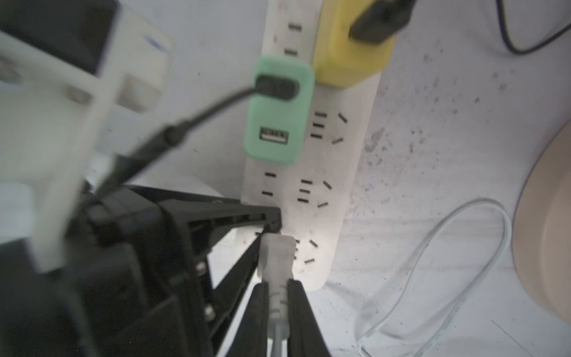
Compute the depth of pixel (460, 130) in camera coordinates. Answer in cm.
15.5 cm.
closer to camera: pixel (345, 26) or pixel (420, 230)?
Pixel (345, 26).
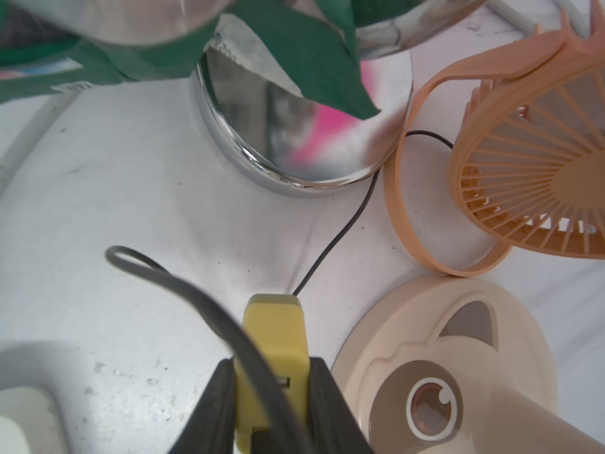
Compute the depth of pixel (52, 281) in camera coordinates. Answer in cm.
12.5 cm.
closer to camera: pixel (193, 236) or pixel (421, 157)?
Pixel (193, 236).
